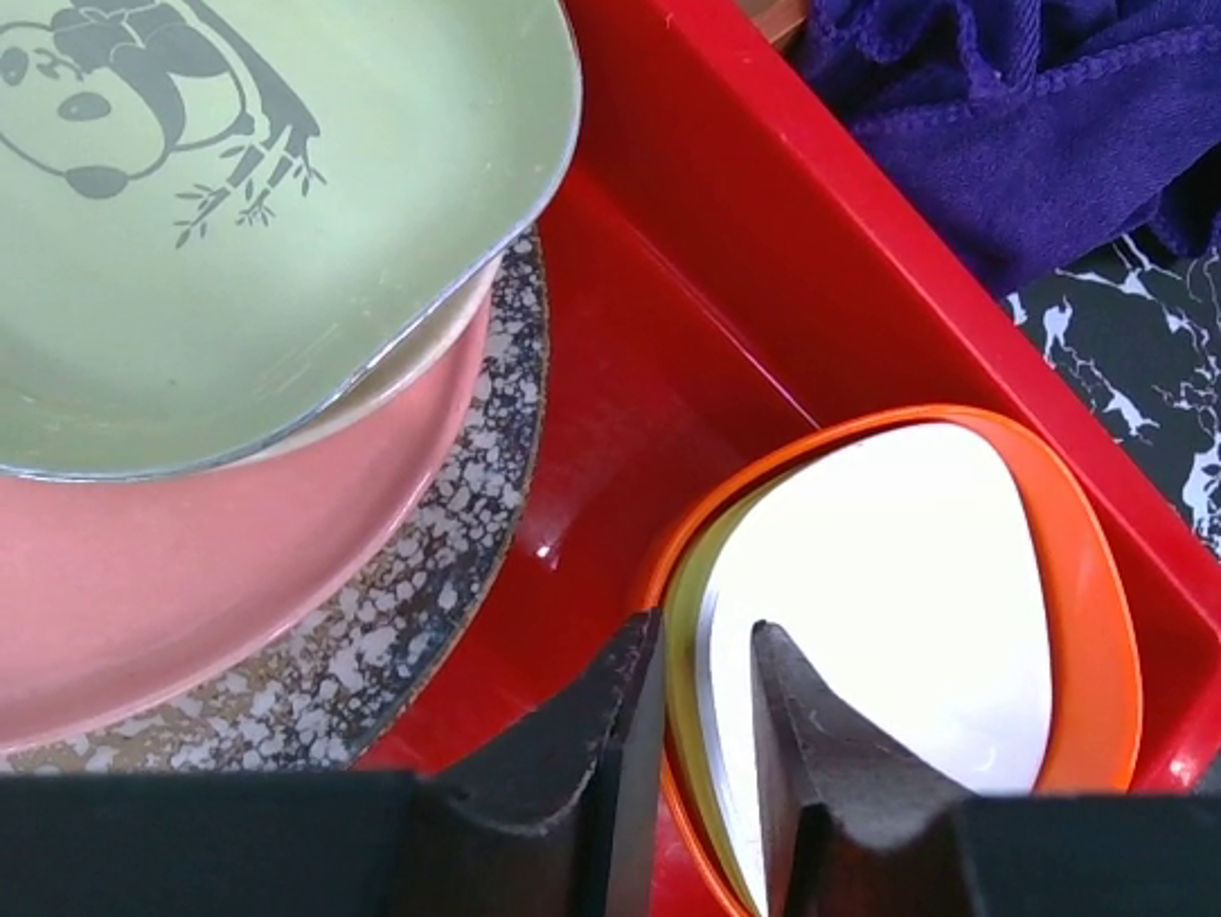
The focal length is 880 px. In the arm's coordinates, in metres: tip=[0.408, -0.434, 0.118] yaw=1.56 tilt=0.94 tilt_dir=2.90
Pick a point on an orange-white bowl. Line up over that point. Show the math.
Orange-white bowl: pixel (947, 586)
Where the gripper would land: (706, 638)
Gap right in the picture ≈ 0.059 m
Gap up in the picture ≈ 0.009 m
Picture right, in the arm's axes = (cos(yaw), sin(yaw)) = (cos(1.56), sin(1.56)) = (0.011, 1.000)
Picture up, in the arm's axes = (-sin(yaw), cos(yaw)) = (-1.000, 0.011)
Move = gap right × picture right + gap up × picture up = 0.059 × (0.011, 1.000) + 0.009 × (-1.000, 0.011) = (-0.008, 0.059) m
Target = tip + move = (0.408, -0.434) + (-0.008, 0.059) = (0.400, -0.375) m
Length of the move = √((-0.008)² + 0.059²) = 0.060 m
Already lined up (within 0.02 m)? 0.060 ≥ 0.02, so no
